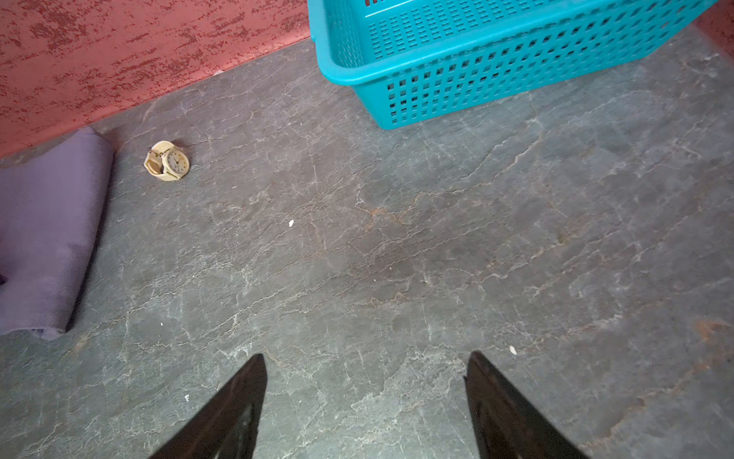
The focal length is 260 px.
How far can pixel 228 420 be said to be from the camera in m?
0.072

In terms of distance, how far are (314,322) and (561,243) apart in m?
0.226

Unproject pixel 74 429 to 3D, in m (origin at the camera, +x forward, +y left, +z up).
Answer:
(0.257, 0.287, -0.193)

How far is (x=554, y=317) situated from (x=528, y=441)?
185 mm

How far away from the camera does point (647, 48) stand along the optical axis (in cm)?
24.4

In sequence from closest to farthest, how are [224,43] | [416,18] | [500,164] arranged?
[500,164]
[416,18]
[224,43]

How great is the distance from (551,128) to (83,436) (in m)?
0.541

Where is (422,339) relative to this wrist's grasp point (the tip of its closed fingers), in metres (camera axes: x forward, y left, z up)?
(0.123, -0.051, -0.041)

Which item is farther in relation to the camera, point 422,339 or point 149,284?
point 149,284

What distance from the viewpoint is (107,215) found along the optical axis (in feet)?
1.166

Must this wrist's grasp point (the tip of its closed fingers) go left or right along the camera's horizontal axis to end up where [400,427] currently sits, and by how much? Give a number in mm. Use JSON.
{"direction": "right", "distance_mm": 31}

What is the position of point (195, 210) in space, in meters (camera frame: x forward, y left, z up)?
(0.323, 0.209, 0.014)

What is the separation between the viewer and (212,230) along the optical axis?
0.306 m

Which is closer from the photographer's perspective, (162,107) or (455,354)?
(455,354)

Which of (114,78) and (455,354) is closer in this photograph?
(455,354)

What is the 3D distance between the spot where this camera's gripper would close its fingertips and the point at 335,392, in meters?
0.151

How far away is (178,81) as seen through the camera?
0.426 meters

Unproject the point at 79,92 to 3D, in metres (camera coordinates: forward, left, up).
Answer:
(0.424, 0.466, 0.201)

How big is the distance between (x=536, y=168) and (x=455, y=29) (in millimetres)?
203

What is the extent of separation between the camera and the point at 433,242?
24.4cm

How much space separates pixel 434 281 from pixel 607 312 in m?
0.128

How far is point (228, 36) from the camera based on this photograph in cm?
39.7

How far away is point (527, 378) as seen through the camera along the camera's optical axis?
0.193 m

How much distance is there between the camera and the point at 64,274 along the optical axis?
1.072 feet

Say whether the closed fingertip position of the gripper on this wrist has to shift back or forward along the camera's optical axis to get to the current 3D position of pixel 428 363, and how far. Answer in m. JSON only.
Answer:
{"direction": "forward", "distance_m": 0.116}

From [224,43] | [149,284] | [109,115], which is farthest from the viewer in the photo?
[109,115]

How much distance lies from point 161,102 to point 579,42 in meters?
0.550
